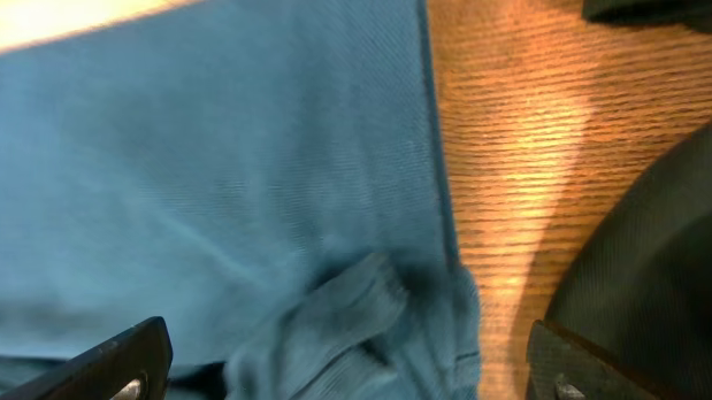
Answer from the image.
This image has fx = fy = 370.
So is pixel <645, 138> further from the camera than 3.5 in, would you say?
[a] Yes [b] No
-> a
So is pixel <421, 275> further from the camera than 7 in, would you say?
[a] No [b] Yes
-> a
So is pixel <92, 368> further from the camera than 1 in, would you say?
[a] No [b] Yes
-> b
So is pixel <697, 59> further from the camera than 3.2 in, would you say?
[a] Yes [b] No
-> a
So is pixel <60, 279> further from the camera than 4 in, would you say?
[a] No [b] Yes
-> b
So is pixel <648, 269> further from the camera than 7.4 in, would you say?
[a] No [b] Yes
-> a
